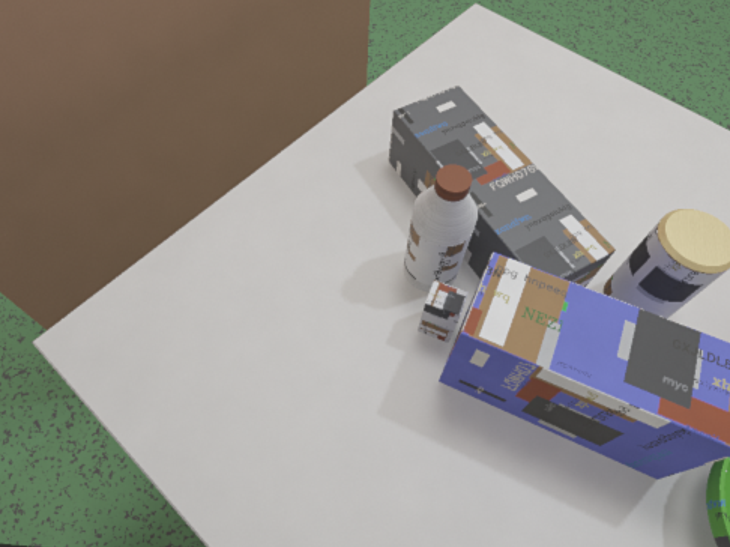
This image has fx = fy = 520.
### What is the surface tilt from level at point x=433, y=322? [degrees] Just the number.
90

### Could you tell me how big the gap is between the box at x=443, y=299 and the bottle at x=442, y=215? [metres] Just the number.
0.021

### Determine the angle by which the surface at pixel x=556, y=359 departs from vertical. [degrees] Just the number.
90

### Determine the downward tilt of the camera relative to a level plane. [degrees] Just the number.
60

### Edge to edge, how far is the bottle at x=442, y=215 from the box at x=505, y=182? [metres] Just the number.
0.010

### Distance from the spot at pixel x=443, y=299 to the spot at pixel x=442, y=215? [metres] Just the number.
0.078

